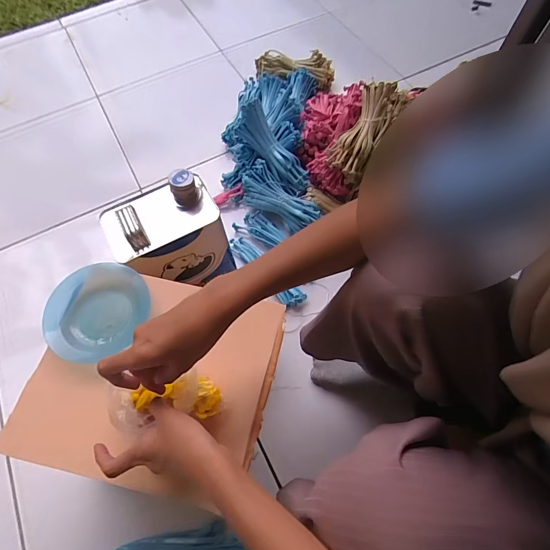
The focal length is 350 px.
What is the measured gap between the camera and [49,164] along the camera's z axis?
45.23 inches

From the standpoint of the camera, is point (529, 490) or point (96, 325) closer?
point (529, 490)

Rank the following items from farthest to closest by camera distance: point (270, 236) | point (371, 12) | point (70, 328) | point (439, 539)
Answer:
point (371, 12) > point (270, 236) > point (70, 328) > point (439, 539)

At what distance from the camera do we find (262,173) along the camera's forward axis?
733 mm

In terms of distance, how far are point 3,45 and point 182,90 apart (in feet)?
1.925

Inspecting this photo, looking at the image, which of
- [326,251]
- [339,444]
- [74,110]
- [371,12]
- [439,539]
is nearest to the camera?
[439,539]

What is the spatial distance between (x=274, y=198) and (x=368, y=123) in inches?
9.25

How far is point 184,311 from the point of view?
31.0 cm

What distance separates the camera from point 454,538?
9.26 inches

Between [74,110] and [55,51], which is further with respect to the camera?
[55,51]

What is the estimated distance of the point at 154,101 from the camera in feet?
3.737

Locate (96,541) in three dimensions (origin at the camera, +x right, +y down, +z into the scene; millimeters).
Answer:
(-292, 436, 572)

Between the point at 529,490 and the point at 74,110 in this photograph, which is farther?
the point at 74,110

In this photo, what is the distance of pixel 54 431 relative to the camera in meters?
0.398

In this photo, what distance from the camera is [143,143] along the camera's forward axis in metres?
1.297

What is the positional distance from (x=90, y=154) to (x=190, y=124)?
14.26 inches

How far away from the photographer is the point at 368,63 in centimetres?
131.9

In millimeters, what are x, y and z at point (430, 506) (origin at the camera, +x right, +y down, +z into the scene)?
(108, 160, 242)

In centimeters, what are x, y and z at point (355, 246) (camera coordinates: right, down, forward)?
(7.6, -2.7, 33.2)

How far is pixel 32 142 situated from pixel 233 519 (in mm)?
1202

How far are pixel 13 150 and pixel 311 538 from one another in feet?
4.086

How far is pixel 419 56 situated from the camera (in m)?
1.314

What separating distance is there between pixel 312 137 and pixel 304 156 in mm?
45
